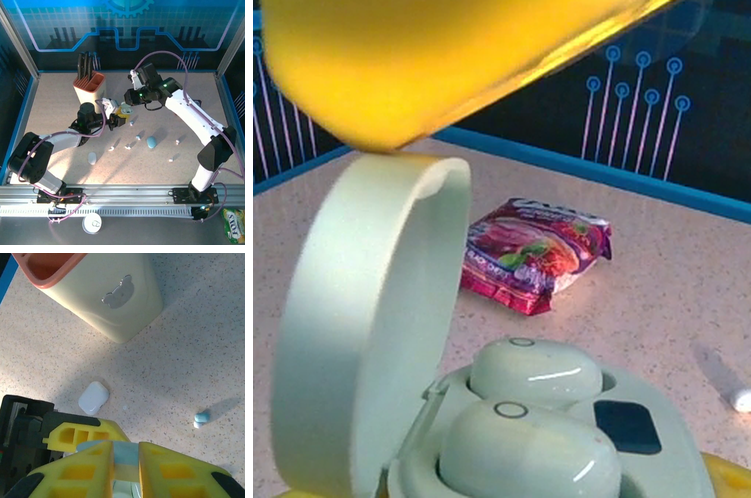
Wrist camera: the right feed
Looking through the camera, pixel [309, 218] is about 56 cm away.
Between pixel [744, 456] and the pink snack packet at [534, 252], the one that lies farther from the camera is the pink snack packet at [534, 252].
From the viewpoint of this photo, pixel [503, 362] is 8 cm away.
